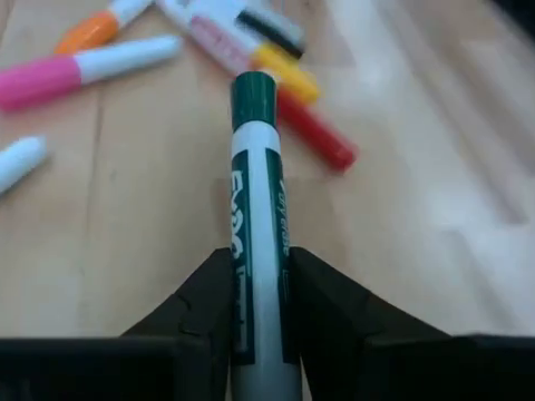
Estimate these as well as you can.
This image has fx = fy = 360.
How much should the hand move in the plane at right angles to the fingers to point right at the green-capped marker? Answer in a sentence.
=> Getting the TCP in line with the green-capped marker takes 0.2 centimeters to the left and 1.8 centimeters up.
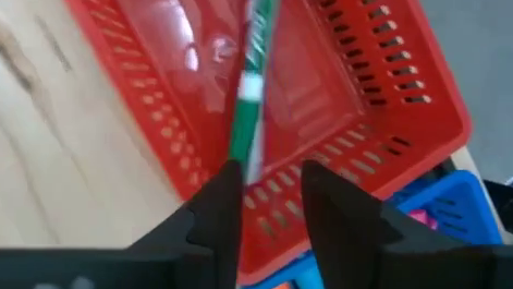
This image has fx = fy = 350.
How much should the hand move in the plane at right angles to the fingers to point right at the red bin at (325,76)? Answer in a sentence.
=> Getting the TCP in line with the red bin at (325,76) takes 3.6 centimeters to the right and 0.6 centimeters up.
